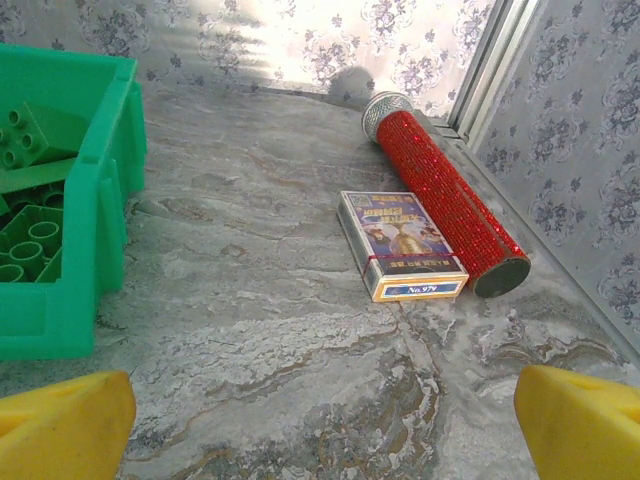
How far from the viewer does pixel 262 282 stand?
229 millimetres

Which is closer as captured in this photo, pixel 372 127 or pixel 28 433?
pixel 28 433

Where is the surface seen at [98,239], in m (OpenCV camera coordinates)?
(-0.099, 0.000, 0.173)

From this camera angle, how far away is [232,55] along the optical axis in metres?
0.435

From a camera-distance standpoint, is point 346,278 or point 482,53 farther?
point 482,53

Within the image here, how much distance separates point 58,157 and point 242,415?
180 millimetres

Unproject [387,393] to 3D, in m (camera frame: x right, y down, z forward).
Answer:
(0.032, 0.074, 0.189)

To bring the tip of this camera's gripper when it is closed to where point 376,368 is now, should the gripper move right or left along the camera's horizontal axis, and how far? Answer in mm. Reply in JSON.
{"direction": "right", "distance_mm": 27}

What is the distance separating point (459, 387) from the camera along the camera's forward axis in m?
0.198

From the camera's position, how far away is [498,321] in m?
0.238

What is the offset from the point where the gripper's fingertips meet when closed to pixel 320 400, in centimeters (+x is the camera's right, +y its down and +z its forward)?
(-0.1, 3.9, 8.7)

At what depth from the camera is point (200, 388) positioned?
0.175m

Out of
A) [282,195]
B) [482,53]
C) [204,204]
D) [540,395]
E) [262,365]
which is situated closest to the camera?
[540,395]

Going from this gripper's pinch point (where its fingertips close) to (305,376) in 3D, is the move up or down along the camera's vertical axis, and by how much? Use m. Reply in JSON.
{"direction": "down", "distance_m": 0.030}

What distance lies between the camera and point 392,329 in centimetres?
21.9

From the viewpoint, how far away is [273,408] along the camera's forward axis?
174mm

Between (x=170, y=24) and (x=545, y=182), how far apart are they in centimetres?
43.1

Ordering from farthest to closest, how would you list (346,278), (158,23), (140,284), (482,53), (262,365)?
(482,53), (158,23), (346,278), (140,284), (262,365)

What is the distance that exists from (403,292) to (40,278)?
184 millimetres

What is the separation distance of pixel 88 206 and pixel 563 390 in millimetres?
161

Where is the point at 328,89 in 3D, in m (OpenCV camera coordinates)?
(0.009, -0.186, 0.481)

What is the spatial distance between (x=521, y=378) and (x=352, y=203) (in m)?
0.192

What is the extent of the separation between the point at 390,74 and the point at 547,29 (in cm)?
17.2

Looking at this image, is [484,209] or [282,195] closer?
[484,209]

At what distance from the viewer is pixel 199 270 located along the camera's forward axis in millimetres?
227

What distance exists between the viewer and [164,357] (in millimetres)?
183

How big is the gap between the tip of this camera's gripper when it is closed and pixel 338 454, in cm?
8.9
